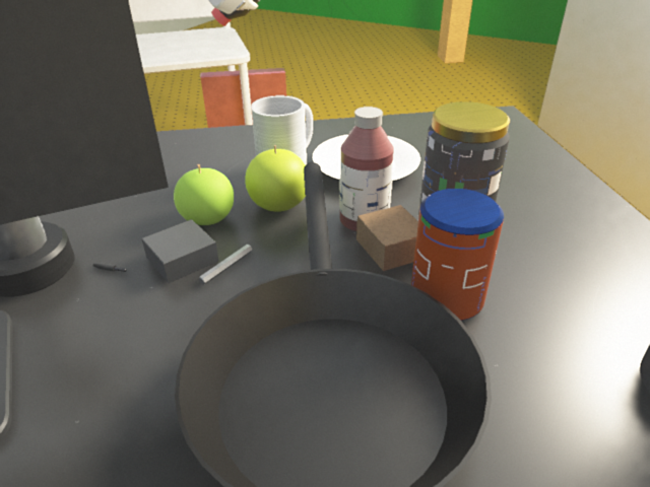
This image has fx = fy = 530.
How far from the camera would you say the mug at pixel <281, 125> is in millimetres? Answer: 670
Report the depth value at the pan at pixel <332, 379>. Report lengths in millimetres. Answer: 449
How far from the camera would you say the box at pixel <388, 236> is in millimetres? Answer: 566
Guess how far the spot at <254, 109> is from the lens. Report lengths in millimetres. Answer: 697
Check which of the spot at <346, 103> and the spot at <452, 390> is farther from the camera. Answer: spot at <346, 103>
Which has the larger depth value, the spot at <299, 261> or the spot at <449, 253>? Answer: spot at <299, 261>
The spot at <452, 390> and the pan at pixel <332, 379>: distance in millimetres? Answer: 100
